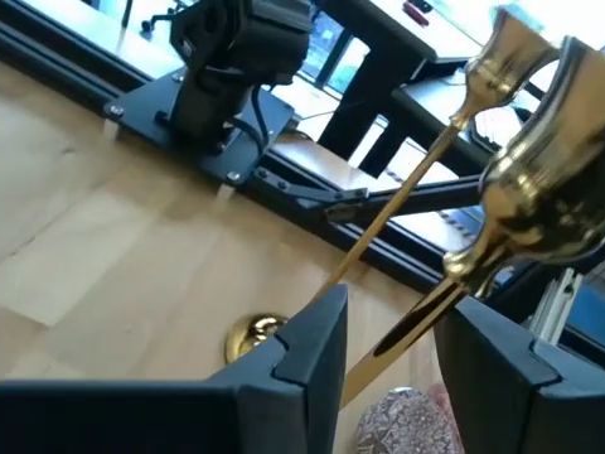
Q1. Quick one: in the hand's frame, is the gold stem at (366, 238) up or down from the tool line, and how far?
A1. down: 2.1 cm

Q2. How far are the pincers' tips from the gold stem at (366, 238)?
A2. 10.5 cm

